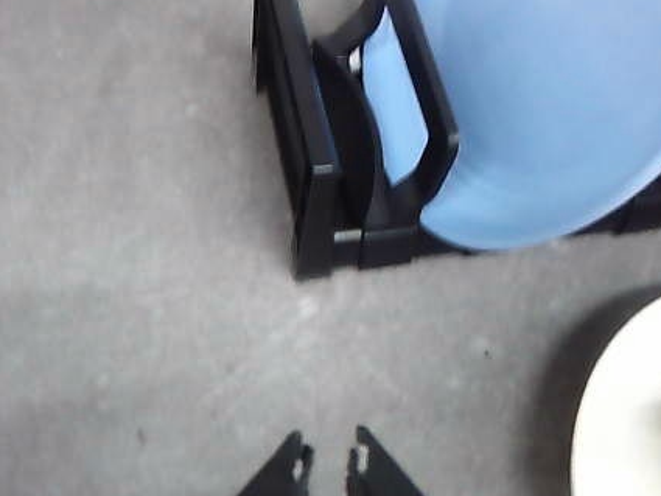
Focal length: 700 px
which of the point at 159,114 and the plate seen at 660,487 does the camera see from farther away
the point at 159,114
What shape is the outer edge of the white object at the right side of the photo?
Curved, like part of a circle
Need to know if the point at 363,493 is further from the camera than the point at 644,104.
nope
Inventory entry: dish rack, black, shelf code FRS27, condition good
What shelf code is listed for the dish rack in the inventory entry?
The shelf code listed is FRS27.
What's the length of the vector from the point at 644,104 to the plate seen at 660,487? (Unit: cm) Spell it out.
sixteen centimetres
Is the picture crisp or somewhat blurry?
Somewhat blurry
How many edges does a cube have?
Twelve edges
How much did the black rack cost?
Can't tell from the photo
